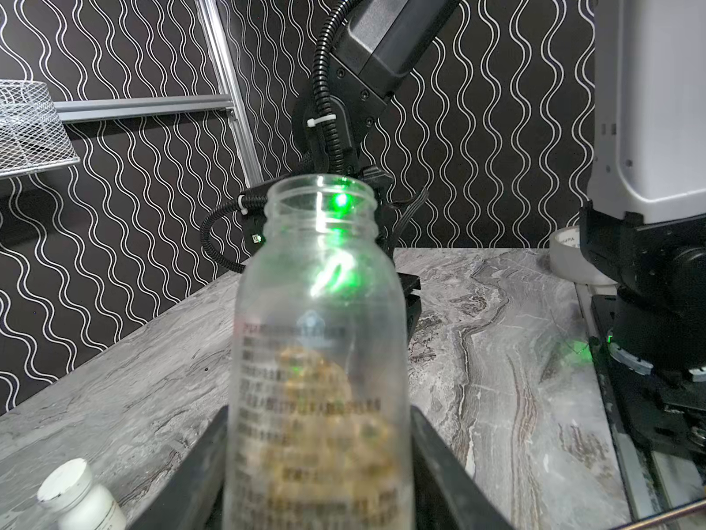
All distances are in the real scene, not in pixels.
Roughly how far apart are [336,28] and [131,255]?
2.022 ft

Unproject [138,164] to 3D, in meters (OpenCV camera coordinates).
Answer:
(-0.470, -0.206, 0.592)

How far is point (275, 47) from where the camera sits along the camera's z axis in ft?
2.186

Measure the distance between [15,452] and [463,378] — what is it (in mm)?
547

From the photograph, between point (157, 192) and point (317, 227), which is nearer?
point (317, 227)

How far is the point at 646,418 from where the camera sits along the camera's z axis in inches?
10.39

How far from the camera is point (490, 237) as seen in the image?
63.8cm

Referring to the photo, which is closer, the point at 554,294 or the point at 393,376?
the point at 393,376

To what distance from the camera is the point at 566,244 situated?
17.62 inches

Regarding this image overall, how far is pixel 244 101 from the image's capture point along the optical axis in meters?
0.778

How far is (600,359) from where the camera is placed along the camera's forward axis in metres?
0.330

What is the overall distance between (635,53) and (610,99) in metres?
0.031

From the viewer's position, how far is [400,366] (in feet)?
0.255

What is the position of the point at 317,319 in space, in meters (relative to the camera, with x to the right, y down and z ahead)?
(-0.009, 0.011, 0.067)

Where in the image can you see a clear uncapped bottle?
[320, 275]

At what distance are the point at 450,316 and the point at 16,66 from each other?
79.2 centimetres

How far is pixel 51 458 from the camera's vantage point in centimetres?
32.4

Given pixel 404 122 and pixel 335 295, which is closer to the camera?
pixel 335 295
